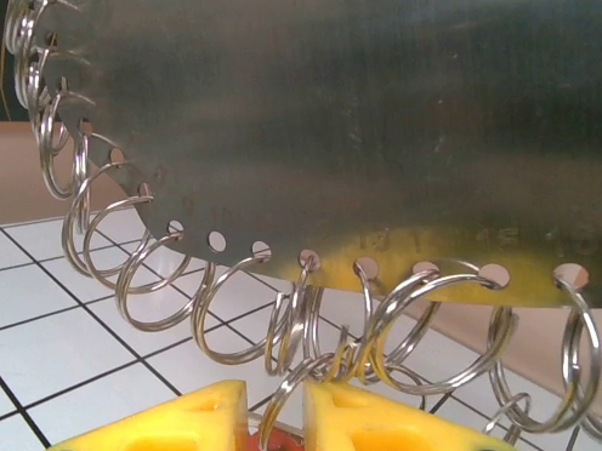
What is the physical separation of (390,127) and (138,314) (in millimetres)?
438

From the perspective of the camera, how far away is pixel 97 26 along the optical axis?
8.5cm

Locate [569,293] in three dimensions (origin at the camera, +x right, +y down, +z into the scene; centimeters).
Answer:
(3.8, 1.0, 7.0)

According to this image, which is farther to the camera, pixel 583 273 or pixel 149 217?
pixel 149 217

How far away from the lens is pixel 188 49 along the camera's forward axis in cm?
7.9

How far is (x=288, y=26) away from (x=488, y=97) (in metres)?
0.031

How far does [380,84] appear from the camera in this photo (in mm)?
70

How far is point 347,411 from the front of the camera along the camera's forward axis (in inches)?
2.96

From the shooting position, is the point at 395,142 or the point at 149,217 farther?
the point at 149,217

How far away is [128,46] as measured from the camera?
0.084 m

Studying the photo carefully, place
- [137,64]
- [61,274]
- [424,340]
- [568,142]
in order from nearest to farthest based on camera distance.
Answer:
[568,142] < [137,64] < [61,274] < [424,340]

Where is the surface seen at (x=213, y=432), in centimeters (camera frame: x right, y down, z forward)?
(-1.3, 3.0, 6.9)

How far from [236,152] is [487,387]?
0.472m

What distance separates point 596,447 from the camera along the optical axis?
1.414ft

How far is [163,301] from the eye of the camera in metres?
0.492

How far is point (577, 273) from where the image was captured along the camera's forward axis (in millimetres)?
69
